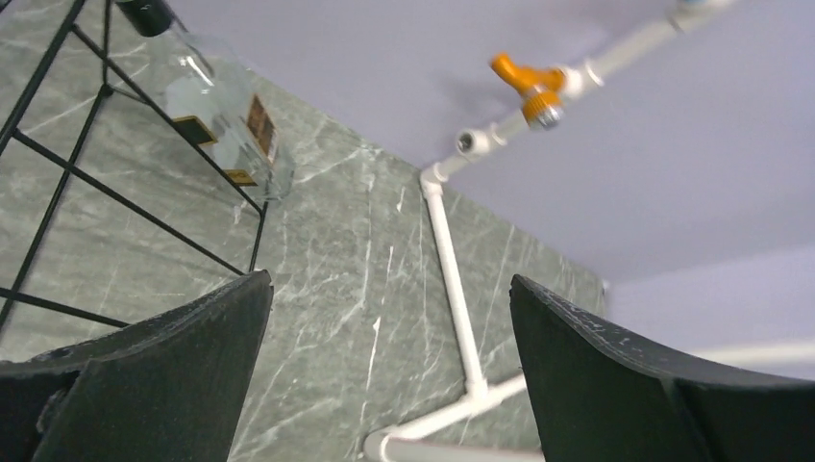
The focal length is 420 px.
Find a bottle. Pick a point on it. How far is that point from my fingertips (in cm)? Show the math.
Where the fingertips would meet: pixel (389, 282), depth ~ 14.9 cm
Bottle: pixel (199, 86), depth ~ 36.0 cm
Ahead = object depth - fingertip depth = 36.0 - 14.9 = 21.1 cm
Right of the fingertips ~ -17.5 cm
Down from the fingertips ~ -14.6 cm
Distance = sqrt(ahead**2 + right**2 + down**2) = sqrt(21.1**2 + (-17.5)**2 + (-14.6)**2) = 31.1 cm
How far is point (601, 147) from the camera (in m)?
0.615
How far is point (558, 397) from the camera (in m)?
0.103
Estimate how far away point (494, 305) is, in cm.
74.0
